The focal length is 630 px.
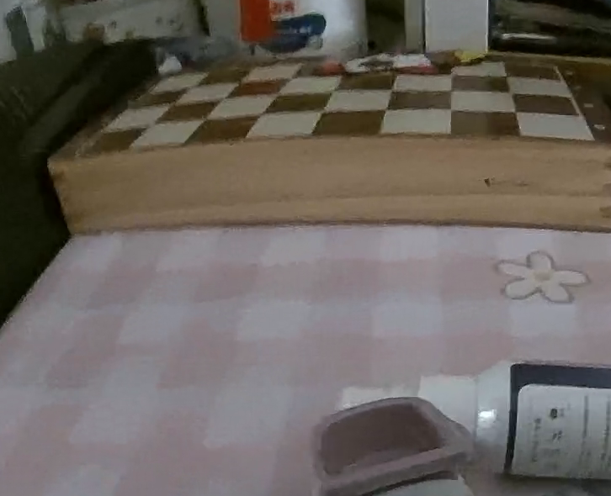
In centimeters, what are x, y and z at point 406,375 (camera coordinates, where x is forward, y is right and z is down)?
(21.0, 3.4, 4.3)

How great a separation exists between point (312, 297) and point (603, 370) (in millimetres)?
126

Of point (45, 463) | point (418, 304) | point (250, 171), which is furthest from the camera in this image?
point (250, 171)

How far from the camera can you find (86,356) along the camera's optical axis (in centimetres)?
24.4

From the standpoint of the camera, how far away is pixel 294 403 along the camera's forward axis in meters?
0.21

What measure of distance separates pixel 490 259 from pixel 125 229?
0.604ft

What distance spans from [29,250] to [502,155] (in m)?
0.23

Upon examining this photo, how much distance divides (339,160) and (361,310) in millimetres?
75

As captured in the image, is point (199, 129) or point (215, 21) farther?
point (215, 21)

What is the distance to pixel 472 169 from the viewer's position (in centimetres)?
27.1

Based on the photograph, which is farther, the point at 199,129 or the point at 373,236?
the point at 199,129

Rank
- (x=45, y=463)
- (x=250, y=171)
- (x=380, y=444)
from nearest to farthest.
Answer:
1. (x=380, y=444)
2. (x=45, y=463)
3. (x=250, y=171)

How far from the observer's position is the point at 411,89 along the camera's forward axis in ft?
1.06

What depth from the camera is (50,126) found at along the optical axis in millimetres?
355

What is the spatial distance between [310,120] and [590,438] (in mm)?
201

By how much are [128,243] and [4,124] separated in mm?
146

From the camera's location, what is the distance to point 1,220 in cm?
30.3

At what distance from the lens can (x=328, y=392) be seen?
0.21 metres

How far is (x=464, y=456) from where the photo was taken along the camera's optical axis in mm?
123

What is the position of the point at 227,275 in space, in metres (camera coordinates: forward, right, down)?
(0.277, -0.034, 0.011)

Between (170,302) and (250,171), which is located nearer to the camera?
(170,302)

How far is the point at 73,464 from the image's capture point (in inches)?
7.73

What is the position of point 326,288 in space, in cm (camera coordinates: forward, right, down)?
(25.7, 0.8, 1.7)
